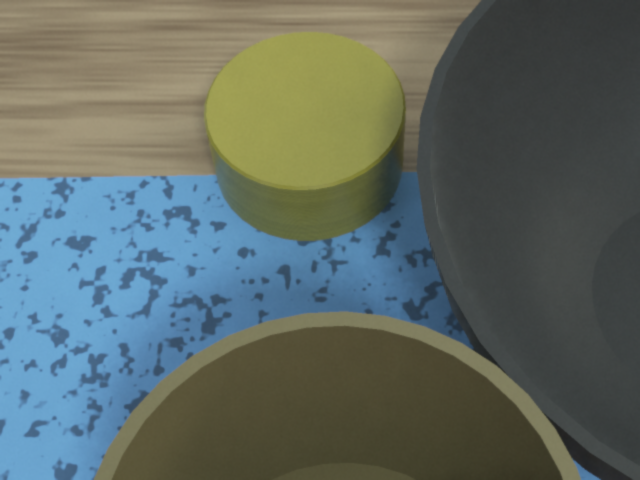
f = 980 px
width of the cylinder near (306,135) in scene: 5.5 centimetres
